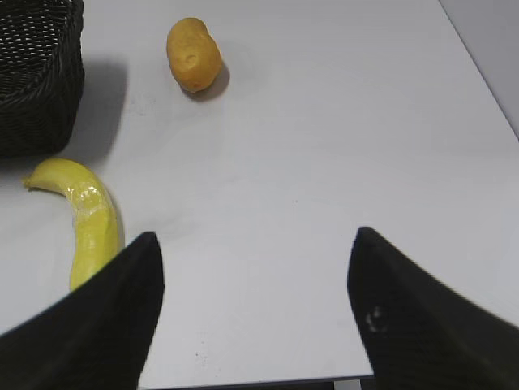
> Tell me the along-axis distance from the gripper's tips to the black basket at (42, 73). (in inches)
11.5 in
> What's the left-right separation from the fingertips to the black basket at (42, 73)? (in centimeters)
19.7 cm to the left
